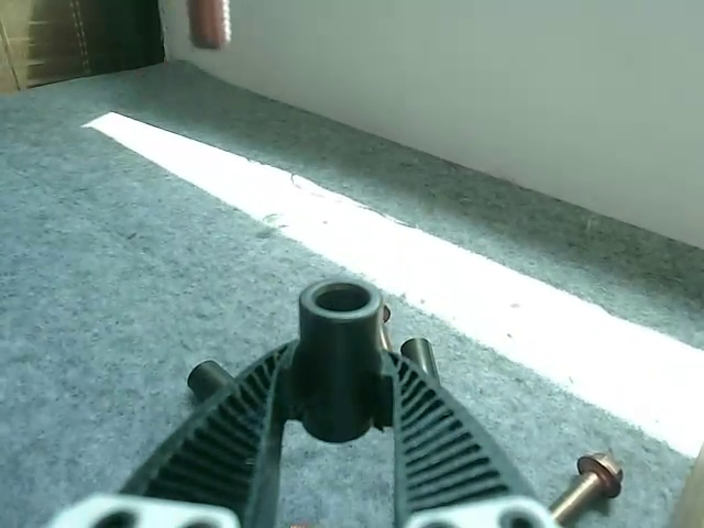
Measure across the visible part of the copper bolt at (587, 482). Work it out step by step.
True size ≈ 3.2 cm
Opposite edges: (557, 499), (618, 465)
Size in the image = √((618 − 557)² + (499 − 465)²) = 70 px
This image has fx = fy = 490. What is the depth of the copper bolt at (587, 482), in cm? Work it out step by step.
Depth = focal length × true size ÷ size in the image = 490 × 3.2 ÷ 70 = 22.4 cm
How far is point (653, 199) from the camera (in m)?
0.417
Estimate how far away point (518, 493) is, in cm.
7.9
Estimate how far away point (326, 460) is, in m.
0.231
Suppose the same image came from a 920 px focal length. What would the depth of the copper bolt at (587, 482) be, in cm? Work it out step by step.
Depth = focal length × true size ÷ size in the image = 920 × 3.2 ÷ 70 = 42.1 cm
